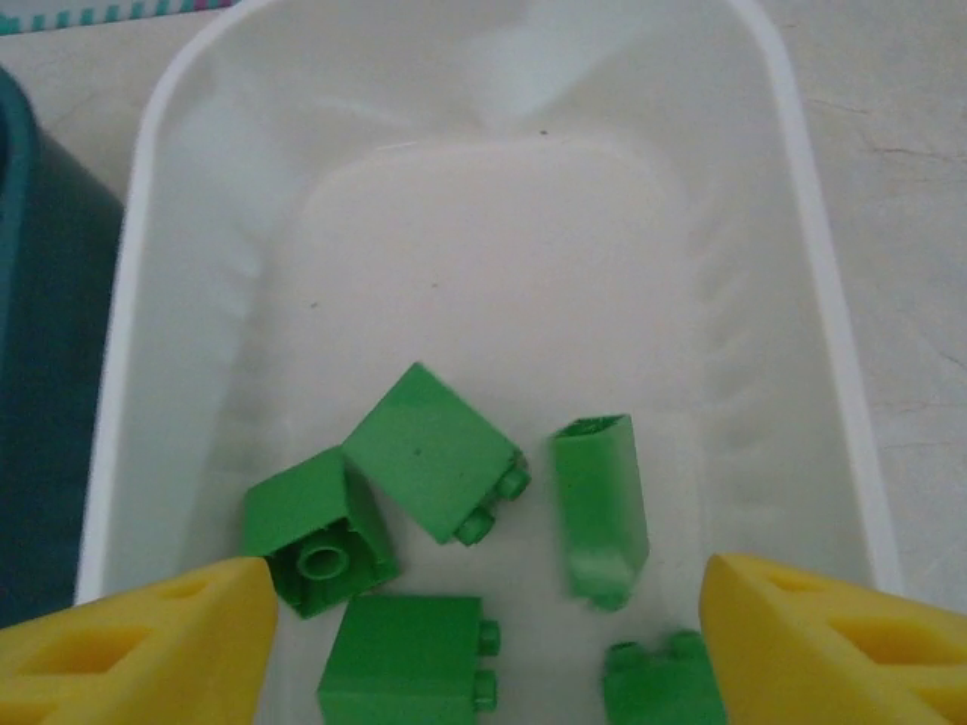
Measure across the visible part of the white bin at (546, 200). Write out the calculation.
Actual size ≈ 16.4 cm
Opposite edges: (108, 362), (855, 362)
Size in the image = 855 − 108 = 747 px
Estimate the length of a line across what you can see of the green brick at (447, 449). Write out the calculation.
Actual size ≈ 3.1 cm
Opposite edges: (401, 503), (479, 414)
Size in the image = √((479 − 401)² + (503 − 414)²) = 118 px
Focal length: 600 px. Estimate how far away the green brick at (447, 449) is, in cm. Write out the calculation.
Depth = focal length × actual size ÷ size in the image = 600 × 3.1 ÷ 118 = 15.8 cm
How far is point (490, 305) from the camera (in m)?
0.197
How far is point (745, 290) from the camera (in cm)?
15.7
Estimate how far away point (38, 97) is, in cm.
25.3
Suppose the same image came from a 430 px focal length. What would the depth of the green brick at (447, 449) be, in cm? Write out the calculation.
Depth = focal length × actual size ÷ size in the image = 430 × 3.1 ÷ 118 = 11.3 cm
